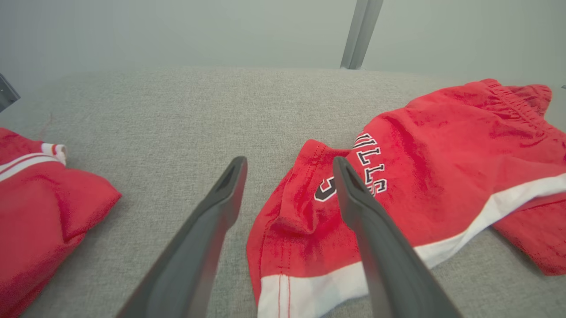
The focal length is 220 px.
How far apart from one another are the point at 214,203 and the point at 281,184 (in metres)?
0.10

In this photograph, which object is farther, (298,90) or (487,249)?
(298,90)

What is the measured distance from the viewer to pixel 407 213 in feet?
0.45

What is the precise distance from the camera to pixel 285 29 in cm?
56.1

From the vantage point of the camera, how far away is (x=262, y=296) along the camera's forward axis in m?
0.12

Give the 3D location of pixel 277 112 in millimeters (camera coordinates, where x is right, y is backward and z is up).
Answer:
(-6, -243, 45)

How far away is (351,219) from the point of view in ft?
0.27

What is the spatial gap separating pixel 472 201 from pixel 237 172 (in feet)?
0.47

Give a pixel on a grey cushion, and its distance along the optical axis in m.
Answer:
(177, 115), 0.231 m

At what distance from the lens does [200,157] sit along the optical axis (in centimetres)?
19.1

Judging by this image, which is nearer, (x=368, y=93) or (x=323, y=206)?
(x=323, y=206)

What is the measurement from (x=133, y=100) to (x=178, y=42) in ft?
1.26

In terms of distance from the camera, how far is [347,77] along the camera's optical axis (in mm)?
333

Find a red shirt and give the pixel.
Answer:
(39,208)

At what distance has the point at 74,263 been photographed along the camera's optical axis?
5.04 inches

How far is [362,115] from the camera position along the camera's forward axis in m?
0.25

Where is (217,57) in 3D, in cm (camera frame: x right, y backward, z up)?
(-17.9, -58.9, 26.3)

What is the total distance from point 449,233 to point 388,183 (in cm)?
4.5
